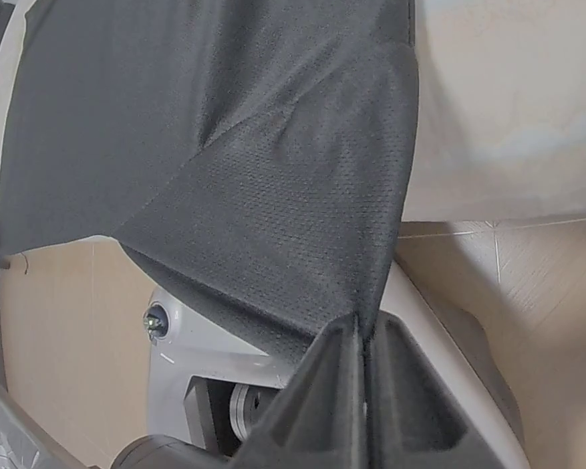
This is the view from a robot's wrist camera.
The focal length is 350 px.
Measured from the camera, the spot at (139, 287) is 997 mm away.
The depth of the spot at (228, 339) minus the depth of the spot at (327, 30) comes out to 266 mm.
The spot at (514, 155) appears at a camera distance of 121 mm.
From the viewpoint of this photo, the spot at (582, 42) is 85 mm away.
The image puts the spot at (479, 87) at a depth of 110 mm.
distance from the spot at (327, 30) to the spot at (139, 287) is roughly 1000 mm
